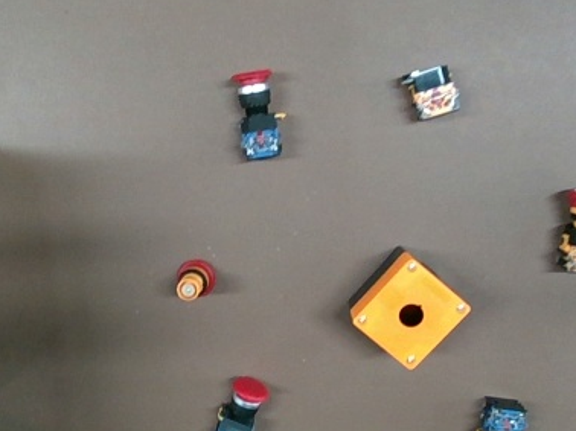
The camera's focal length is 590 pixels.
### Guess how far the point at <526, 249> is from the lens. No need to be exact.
58 cm

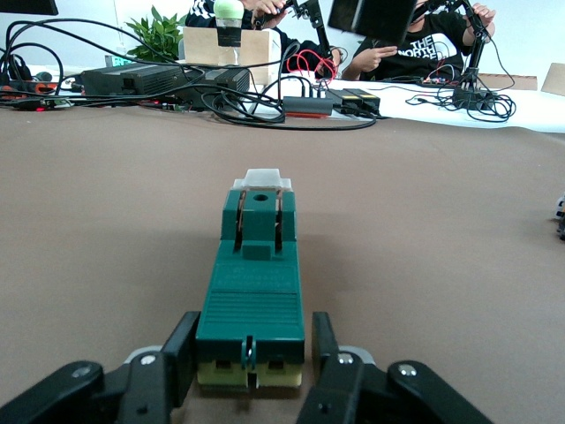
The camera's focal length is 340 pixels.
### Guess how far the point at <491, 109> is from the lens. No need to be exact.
78 cm

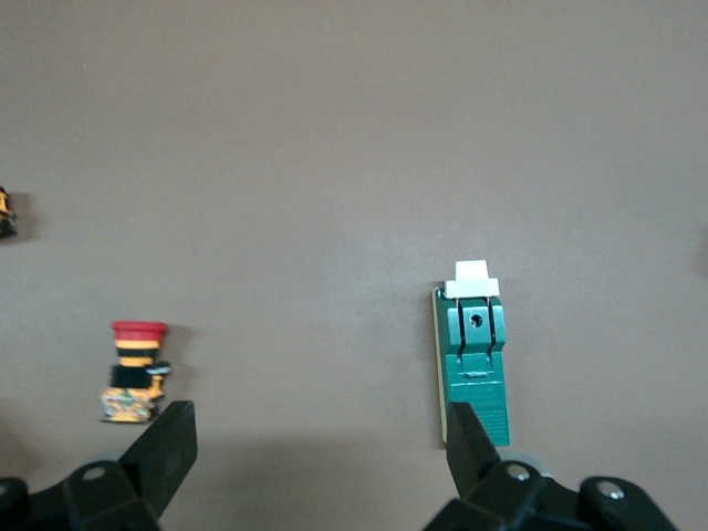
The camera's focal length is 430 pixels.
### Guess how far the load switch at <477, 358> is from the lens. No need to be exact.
31 cm

